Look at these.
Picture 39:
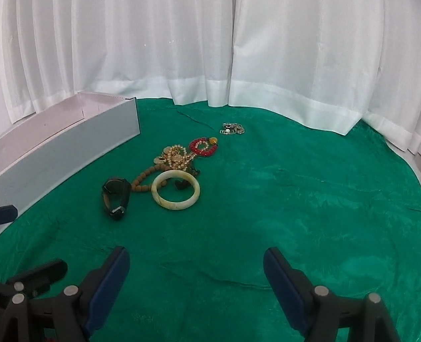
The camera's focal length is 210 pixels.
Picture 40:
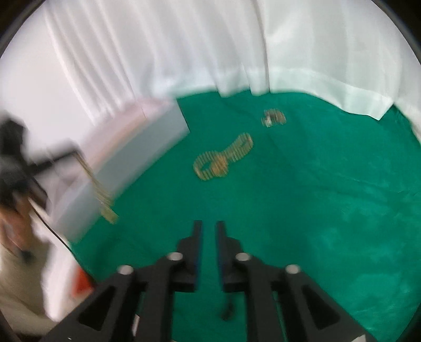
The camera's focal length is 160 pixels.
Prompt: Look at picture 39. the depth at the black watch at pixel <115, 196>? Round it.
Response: 0.32 m.

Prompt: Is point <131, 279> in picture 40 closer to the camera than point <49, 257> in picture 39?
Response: Yes.

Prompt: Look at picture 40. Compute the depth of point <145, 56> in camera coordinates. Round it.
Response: 0.53 m.

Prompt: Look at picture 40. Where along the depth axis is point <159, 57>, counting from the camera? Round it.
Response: 0.53 m.

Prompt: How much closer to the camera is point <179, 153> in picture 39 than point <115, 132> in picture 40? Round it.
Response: 0.13 m.

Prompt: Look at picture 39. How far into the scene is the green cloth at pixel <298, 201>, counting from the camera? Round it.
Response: 0.33 m.

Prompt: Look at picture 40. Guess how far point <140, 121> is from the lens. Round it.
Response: 0.62 m.

